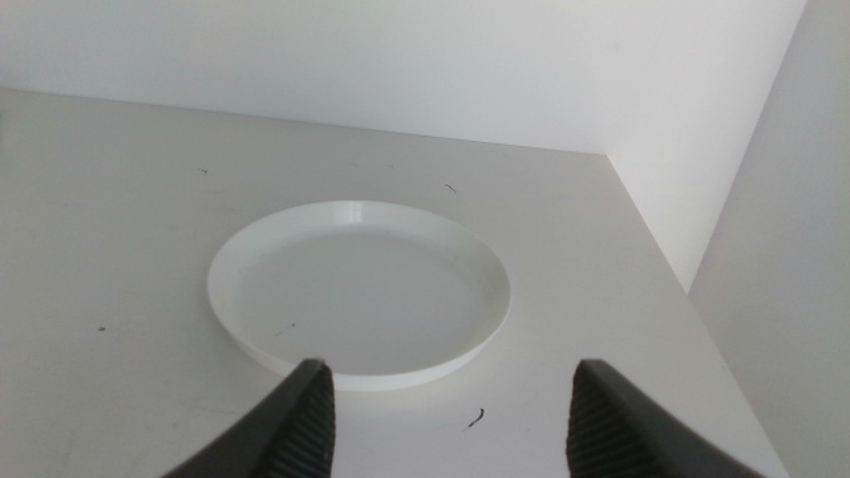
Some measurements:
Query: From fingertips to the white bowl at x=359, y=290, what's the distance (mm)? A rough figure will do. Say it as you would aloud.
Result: two hundred seventy-six millimetres
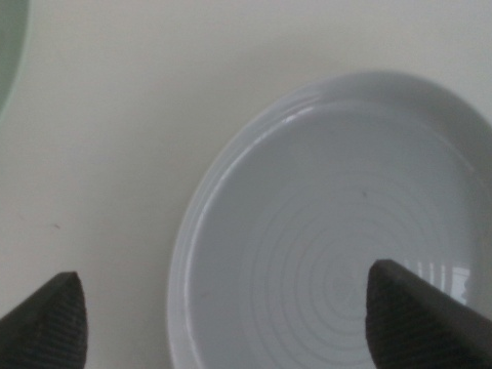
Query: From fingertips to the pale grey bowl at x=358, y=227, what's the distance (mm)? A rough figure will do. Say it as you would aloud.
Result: one hundred fifteen millimetres
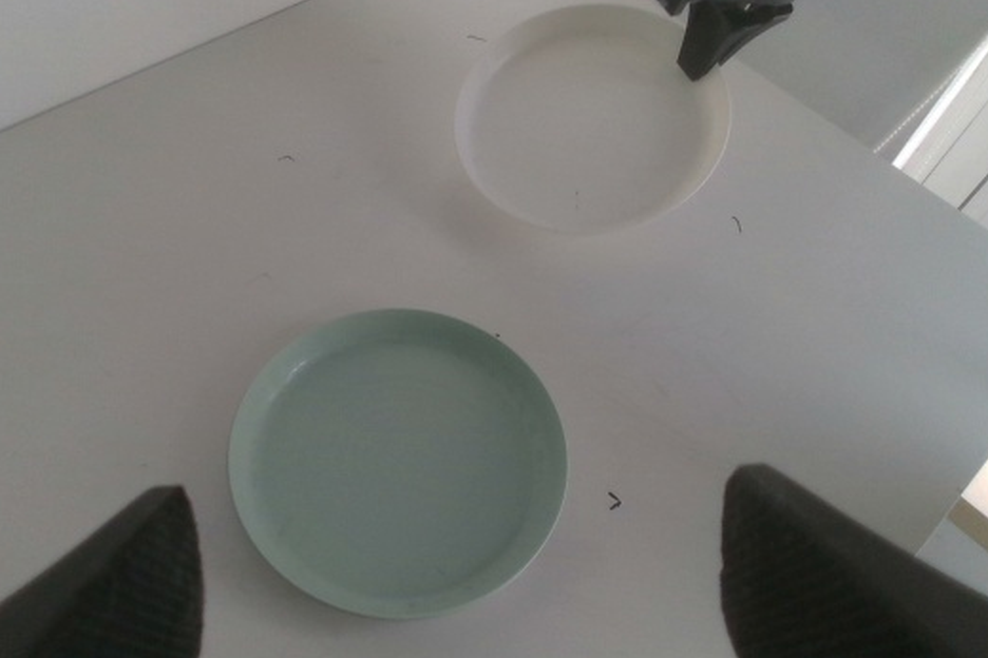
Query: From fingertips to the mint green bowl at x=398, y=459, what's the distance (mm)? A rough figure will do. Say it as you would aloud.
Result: four hundred one millimetres
